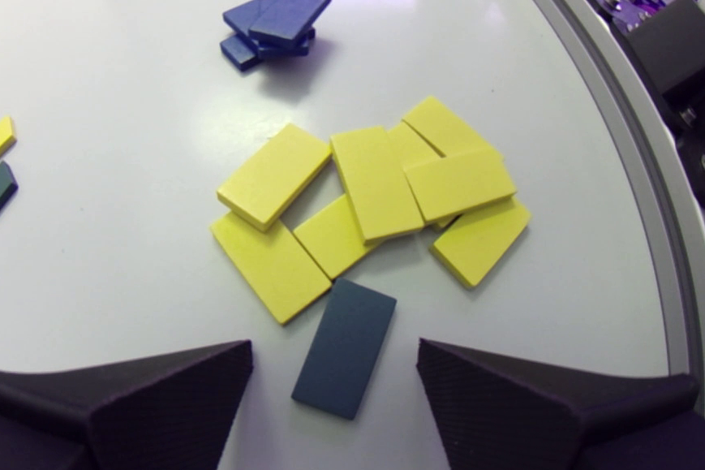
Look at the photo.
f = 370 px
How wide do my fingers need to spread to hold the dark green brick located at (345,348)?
Roughly 2.1 cm.
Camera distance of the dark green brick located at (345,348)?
Roughly 11.4 cm.
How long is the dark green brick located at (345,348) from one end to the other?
Roughly 4.2 cm.
